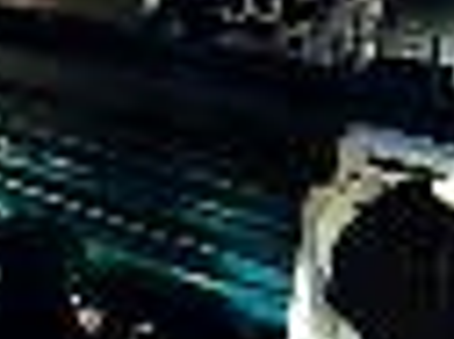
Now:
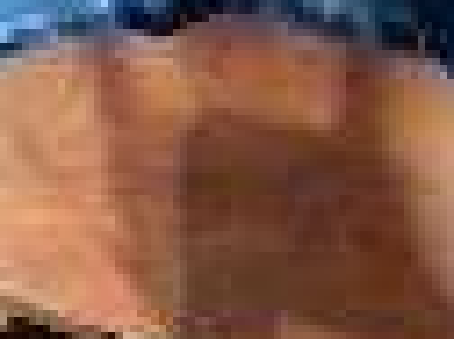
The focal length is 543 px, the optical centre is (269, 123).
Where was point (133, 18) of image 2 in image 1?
out of view
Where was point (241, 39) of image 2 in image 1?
out of view
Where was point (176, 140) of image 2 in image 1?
out of view
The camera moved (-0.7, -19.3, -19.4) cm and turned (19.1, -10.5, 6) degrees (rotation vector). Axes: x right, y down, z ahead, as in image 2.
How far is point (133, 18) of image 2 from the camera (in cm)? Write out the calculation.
In image 1: out of view, so can't triangulate
Depth by eye ≈ 25.8 cm
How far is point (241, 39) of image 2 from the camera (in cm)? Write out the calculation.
In image 1: out of view, so can't triangulate
Depth by eye ≈ 25.8 cm
